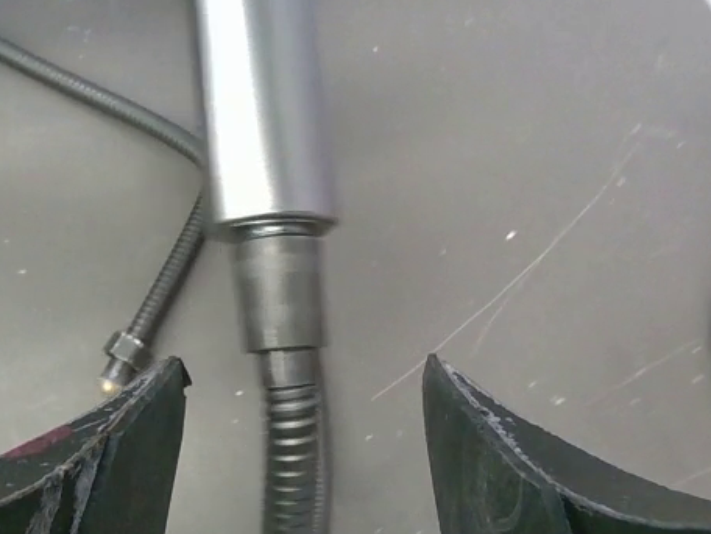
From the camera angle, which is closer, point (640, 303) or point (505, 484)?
point (505, 484)

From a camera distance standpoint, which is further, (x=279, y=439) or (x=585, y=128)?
(x=585, y=128)

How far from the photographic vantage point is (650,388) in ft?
1.33

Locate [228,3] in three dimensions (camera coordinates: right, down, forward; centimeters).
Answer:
(-3.1, -6.3, 14.7)

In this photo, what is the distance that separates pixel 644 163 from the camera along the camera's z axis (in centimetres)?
47.5

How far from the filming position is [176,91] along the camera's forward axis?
40.3cm

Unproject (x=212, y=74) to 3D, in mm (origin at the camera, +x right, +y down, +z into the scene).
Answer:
(-34, -46, 146)

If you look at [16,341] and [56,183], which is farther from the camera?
[56,183]

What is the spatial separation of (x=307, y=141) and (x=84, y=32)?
33.4cm

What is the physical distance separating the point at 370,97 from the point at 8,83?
9.38 inches

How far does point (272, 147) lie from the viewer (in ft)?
0.46

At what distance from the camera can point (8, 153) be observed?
14.22 inches

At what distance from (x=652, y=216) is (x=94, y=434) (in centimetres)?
45.1

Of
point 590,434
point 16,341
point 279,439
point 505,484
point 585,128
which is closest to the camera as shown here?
point 505,484

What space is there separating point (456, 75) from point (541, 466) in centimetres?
41.7

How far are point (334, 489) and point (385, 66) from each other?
295mm

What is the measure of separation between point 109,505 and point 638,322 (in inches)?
15.87

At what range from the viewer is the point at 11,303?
330 mm

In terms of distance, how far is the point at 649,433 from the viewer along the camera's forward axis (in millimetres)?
392

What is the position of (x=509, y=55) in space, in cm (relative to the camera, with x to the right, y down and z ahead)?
(11.8, -16.3, 48.4)

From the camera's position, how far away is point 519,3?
1.664 feet

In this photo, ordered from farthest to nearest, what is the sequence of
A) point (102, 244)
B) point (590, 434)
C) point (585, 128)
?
point (585, 128), point (590, 434), point (102, 244)

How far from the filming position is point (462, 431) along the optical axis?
0.11 metres
